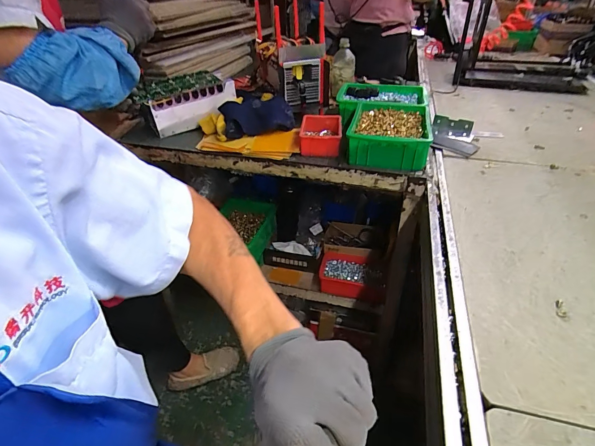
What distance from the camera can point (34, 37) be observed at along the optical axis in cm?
49.3

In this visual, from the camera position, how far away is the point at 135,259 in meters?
0.338

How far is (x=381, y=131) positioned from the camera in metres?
0.778

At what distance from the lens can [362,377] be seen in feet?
0.818

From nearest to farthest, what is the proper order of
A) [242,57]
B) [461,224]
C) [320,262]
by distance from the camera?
[461,224] → [320,262] → [242,57]

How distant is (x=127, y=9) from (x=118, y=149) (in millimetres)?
518

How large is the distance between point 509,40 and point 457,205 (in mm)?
1907

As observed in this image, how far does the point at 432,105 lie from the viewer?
4.055 feet

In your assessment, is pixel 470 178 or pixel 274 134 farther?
pixel 274 134

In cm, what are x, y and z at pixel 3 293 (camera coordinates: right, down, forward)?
(-17.7, 4.2, 20.2)

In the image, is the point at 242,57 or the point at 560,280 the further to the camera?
the point at 242,57

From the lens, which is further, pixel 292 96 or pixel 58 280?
pixel 292 96

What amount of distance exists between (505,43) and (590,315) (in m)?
2.097

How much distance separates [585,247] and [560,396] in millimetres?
300

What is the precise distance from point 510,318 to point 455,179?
1.233 ft

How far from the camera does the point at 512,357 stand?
1.275 ft

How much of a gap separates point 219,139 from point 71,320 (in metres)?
0.639

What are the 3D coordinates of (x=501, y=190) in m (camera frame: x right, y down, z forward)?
(0.414, -0.066, 0.682)

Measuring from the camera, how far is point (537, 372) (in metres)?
0.374

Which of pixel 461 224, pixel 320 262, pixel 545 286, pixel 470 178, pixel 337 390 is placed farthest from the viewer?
pixel 320 262

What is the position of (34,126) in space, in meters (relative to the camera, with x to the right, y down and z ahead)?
(-0.180, -0.066, 0.231)

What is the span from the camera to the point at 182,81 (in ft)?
2.971

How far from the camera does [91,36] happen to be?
0.607 m
